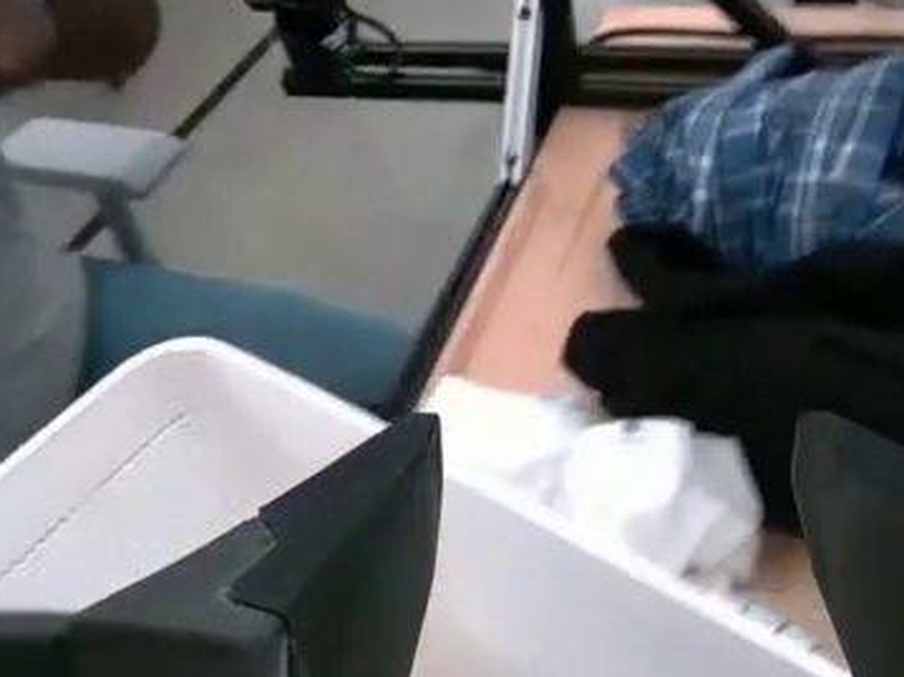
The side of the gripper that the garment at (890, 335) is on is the right.
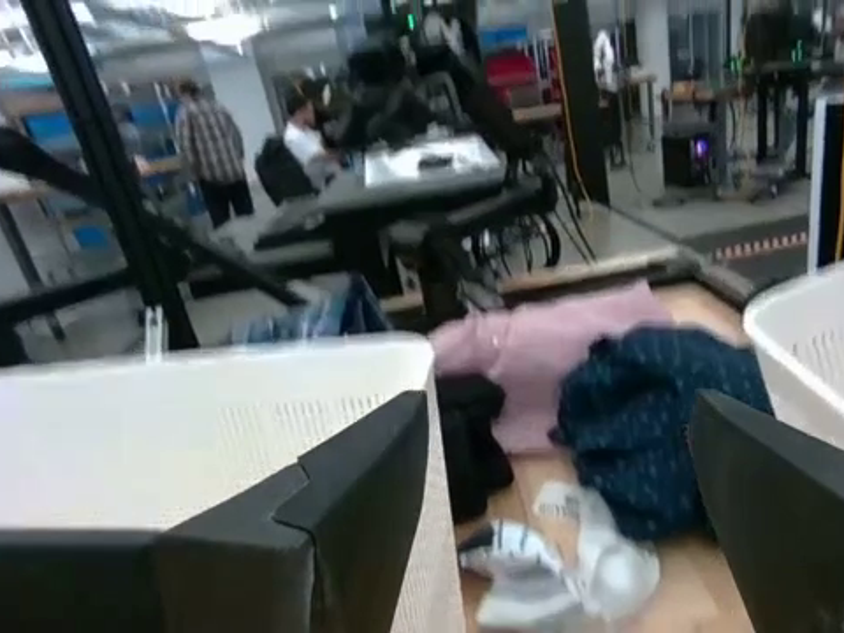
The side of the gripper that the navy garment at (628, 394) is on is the right.
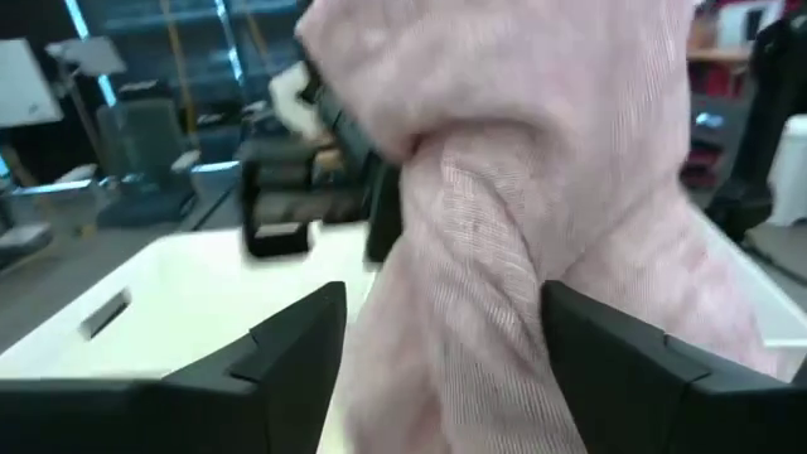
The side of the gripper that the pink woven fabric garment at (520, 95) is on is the right.
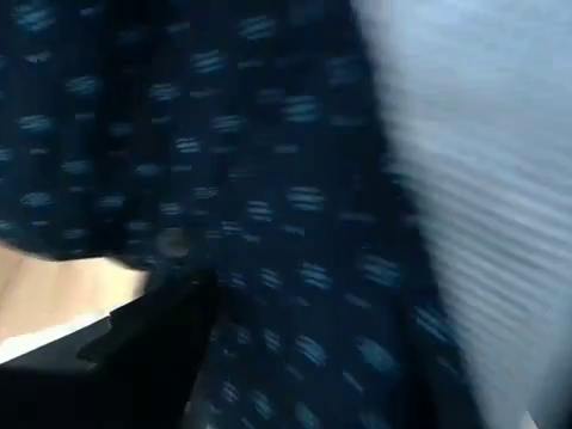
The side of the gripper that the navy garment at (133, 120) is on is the left.
